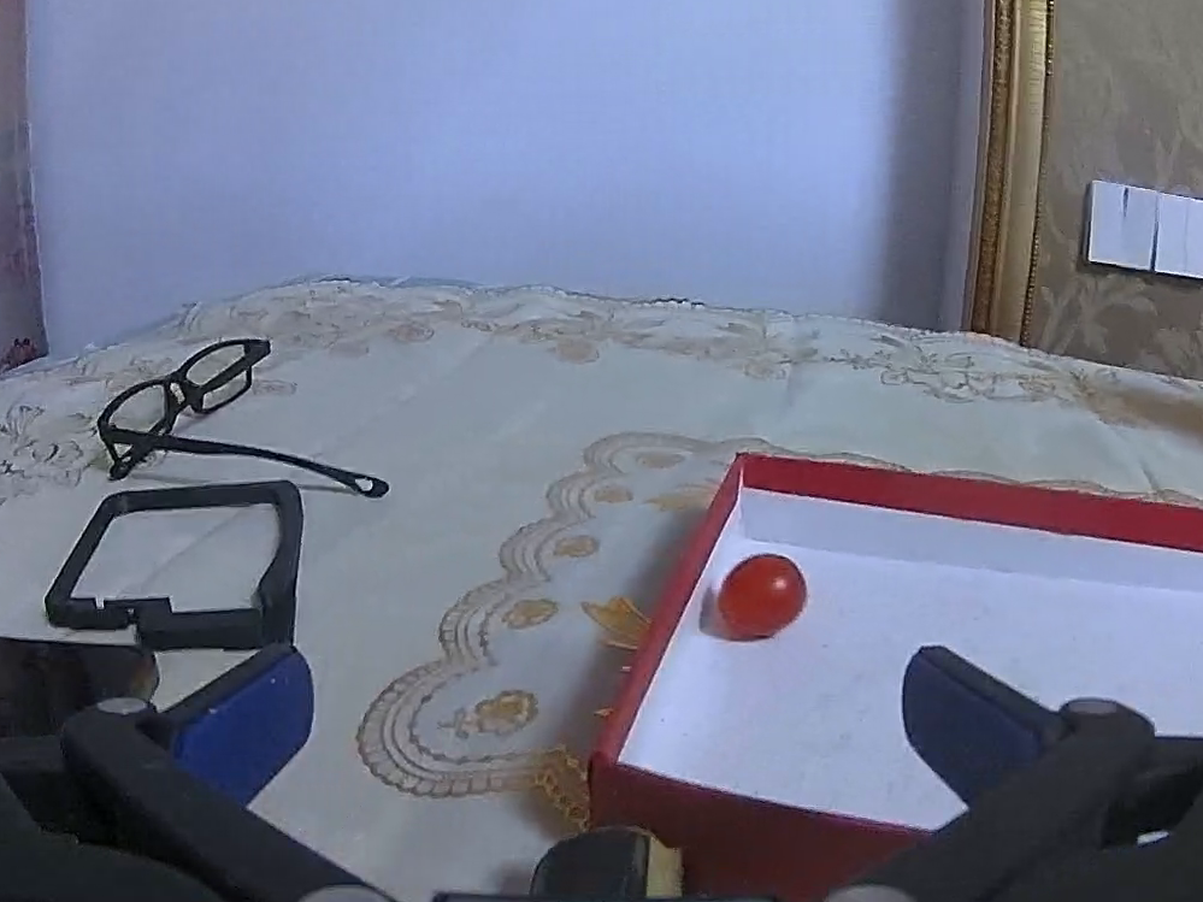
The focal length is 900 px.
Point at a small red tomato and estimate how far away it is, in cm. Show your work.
Location: (762, 597)
Opposite edges: (720, 616), (802, 575)
Apparent span = √((802 − 720)² + (616 − 575)²) = 92 px
Real span ≈ 2.9 cm
Distance from the camera = focal length × real span ÷ apparent span = 900 × 2.9 ÷ 92 = 28.4 cm
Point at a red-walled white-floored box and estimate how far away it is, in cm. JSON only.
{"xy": [1094, 517], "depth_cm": 30.7}
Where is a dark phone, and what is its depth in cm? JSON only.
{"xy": [22, 685], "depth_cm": 21.5}
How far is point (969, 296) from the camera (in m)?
0.891
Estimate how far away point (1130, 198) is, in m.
0.829
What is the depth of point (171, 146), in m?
1.019
